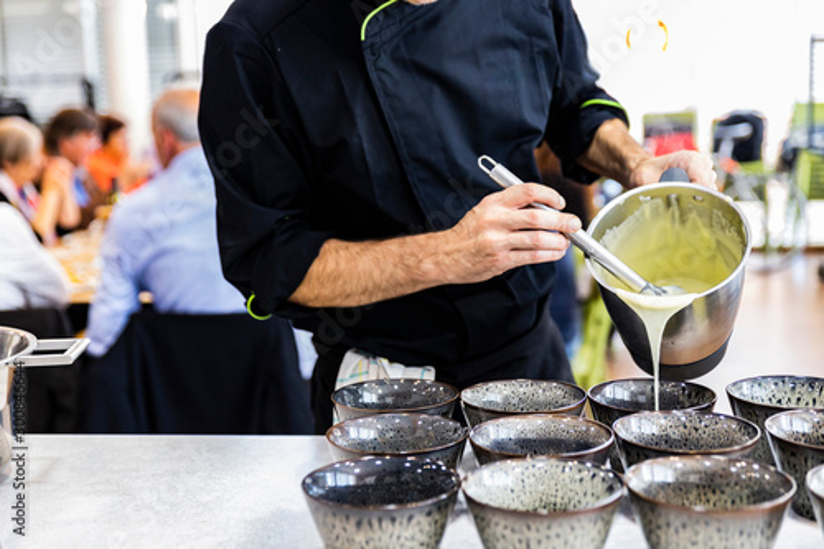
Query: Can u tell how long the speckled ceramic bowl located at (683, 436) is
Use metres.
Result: 0.17 meters
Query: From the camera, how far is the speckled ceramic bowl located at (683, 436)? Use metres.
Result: 1.55 meters
